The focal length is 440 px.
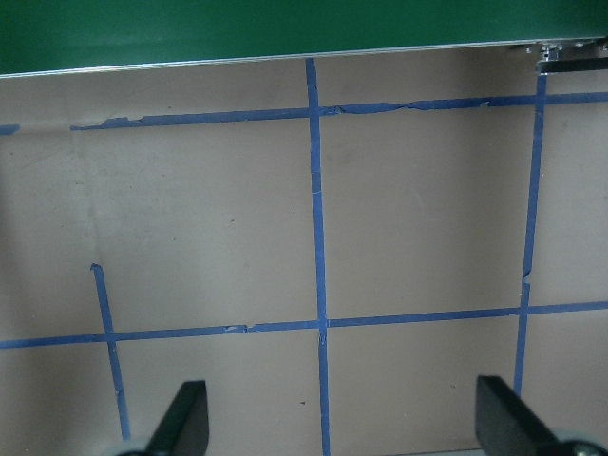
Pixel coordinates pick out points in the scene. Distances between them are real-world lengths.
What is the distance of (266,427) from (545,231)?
1.328 feet

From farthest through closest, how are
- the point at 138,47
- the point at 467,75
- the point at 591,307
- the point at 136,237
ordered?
1. the point at 591,307
2. the point at 136,237
3. the point at 467,75
4. the point at 138,47

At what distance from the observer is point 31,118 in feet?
1.469

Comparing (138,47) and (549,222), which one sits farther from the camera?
(549,222)

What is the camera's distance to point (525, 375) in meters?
0.542

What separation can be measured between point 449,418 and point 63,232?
0.507 m

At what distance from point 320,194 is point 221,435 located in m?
0.325

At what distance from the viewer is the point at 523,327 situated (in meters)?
0.526

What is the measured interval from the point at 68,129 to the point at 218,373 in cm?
31.6

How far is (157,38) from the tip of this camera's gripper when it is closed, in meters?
0.329

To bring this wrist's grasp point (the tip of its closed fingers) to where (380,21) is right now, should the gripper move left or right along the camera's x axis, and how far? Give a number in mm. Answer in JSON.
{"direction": "right", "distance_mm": 51}

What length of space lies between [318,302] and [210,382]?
6.45 inches

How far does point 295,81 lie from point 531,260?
33.2 cm

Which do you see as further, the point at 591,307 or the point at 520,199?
the point at 591,307

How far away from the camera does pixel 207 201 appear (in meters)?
0.476

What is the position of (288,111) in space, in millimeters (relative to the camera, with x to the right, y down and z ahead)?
(-18, -120, 455)

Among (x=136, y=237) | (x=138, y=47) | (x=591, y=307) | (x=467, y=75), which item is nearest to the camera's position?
(x=138, y=47)

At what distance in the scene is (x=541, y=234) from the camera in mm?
498

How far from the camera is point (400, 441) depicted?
55.9cm

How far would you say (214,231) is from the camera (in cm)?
48.4

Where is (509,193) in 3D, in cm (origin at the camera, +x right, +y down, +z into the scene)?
(22.4, -3.8, 48.5)

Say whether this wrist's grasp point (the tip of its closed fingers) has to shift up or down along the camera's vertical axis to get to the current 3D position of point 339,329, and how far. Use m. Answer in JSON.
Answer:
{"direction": "down", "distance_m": 0.061}

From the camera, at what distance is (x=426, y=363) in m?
0.533

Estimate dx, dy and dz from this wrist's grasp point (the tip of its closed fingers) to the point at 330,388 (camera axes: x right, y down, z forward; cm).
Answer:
(1.7, 13.7, 37.6)

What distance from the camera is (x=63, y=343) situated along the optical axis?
51.0 cm

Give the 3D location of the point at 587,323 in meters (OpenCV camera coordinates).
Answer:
(0.337, 0.114, 0.527)

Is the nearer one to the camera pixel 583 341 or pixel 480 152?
pixel 480 152
